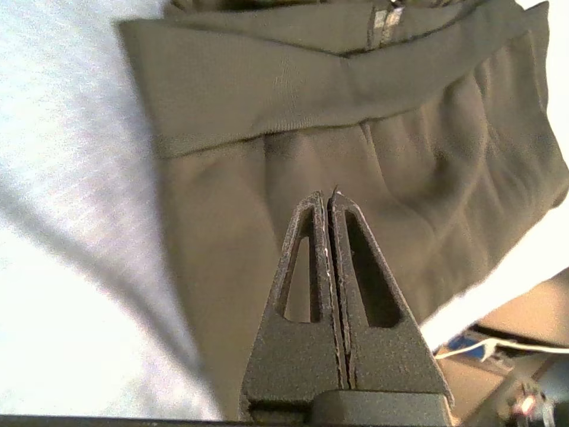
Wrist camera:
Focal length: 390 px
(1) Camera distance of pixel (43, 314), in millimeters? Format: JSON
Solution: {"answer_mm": 183}
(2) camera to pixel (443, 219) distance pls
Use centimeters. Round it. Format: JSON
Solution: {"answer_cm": 30}
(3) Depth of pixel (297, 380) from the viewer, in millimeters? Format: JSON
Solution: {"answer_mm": 72}
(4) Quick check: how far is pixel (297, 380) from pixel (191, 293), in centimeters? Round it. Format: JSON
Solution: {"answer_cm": 15}
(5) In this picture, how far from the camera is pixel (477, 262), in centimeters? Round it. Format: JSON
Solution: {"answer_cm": 36}
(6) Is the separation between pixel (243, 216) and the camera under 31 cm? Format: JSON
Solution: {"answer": true}
